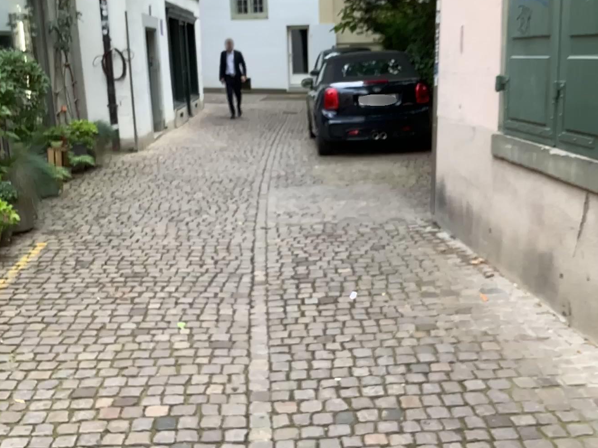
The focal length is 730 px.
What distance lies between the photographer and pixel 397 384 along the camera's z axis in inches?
125

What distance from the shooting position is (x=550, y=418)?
2831 mm

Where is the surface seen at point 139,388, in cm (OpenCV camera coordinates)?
(-70, 72, 321)

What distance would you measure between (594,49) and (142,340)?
8.54 ft

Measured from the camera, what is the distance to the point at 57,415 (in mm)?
2972

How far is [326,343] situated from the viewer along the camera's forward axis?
12.0 ft

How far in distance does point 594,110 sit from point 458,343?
1279 millimetres

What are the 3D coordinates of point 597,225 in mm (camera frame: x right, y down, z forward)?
(1400, 6, 3423)

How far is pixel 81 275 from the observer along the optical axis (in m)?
4.84

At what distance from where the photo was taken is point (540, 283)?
4.08 m

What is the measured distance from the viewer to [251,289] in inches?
178

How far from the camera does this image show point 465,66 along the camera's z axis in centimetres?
494

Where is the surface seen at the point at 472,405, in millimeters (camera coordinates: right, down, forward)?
(705, 739, 2974)

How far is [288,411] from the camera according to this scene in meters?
2.98
